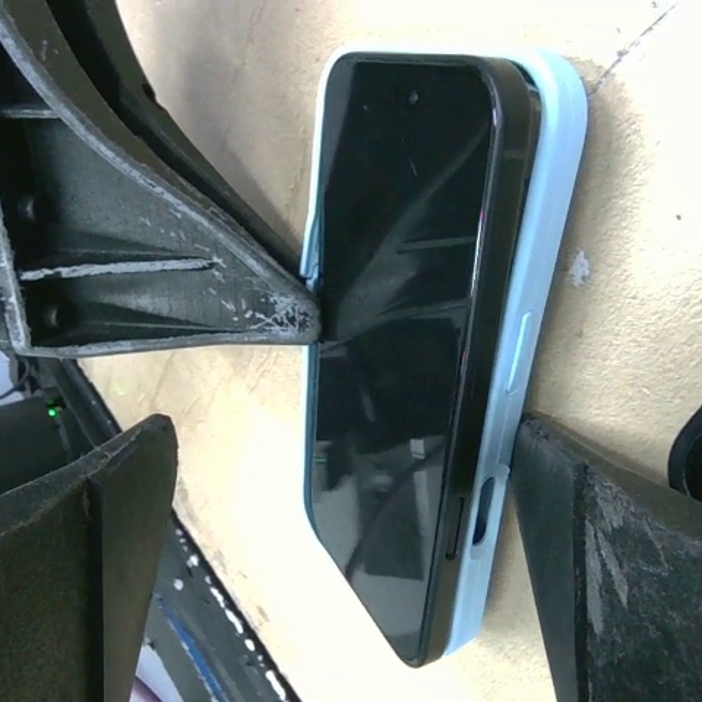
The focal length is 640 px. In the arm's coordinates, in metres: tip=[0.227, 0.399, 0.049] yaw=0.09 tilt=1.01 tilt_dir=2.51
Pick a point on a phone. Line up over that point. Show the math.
Phone: pixel (402, 291)
Spot straight below the gripper: (385, 411)
Error right in the picture ~ 0.006 m
Error up in the picture ~ 0.032 m
Picture right, in the arm's axes = (cos(yaw), sin(yaw)) = (cos(0.09), sin(0.09)) = (0.996, 0.090)
Picture up, in the arm's axes = (-sin(yaw), cos(yaw)) = (-0.090, 0.996)
Move = error right * picture right + error up * picture up = 0.006 * (0.996, 0.090) + 0.032 * (-0.090, 0.996) = (0.003, 0.032) m
Target = tip + move = (0.227, 0.399) + (0.003, 0.032) = (0.230, 0.431) m
Length of the move = sqrt(0.003**2 + 0.032**2) = 0.032 m
Lined up before the move (within 0.02 m)? 0.032 >= 0.02, so no
